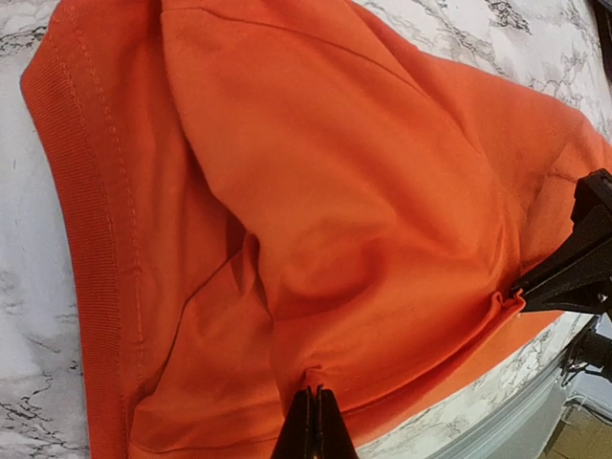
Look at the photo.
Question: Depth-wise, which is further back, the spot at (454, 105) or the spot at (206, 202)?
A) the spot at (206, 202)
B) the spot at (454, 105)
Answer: B) the spot at (454, 105)

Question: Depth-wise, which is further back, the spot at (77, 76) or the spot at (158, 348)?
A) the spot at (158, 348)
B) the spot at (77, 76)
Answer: A) the spot at (158, 348)

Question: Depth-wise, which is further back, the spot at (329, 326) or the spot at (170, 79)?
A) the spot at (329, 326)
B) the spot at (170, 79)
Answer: A) the spot at (329, 326)

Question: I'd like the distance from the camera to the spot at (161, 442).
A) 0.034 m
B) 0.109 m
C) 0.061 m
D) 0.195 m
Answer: B) 0.109 m

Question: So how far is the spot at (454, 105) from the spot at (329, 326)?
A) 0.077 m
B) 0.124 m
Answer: B) 0.124 m

